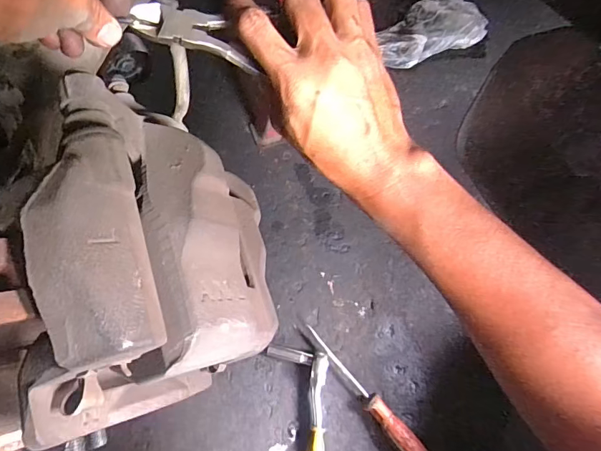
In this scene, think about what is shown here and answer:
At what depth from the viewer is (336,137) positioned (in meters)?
0.270

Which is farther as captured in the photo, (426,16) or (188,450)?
(426,16)

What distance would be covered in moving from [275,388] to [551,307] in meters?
0.424

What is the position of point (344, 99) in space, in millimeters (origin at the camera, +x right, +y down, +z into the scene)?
(26, -78, 256)

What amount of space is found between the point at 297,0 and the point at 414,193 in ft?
0.465

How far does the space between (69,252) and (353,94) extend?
0.186 metres

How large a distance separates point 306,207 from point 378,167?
0.402m

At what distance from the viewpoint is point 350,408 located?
0.605 meters

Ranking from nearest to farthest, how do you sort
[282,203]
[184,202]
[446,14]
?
[184,202] → [282,203] → [446,14]

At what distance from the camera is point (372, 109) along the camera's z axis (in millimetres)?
266

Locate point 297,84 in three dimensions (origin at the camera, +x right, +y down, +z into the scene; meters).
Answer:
(-0.002, -0.085, 0.248)

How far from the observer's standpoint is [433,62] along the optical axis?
76.2 cm

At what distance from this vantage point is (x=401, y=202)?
0.279 m

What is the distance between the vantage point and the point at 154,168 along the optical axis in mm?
188

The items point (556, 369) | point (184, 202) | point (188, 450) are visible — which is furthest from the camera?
point (188, 450)

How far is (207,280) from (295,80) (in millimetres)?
135

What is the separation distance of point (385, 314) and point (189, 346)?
20.60 inches

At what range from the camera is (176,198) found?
17.9 cm

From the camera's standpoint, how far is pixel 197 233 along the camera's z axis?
17.8cm

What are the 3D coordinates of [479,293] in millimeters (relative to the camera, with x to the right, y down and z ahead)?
(106, 40, 272)

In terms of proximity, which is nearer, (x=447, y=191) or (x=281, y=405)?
(x=447, y=191)

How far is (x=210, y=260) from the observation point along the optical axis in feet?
0.602

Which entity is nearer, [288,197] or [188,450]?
[188,450]
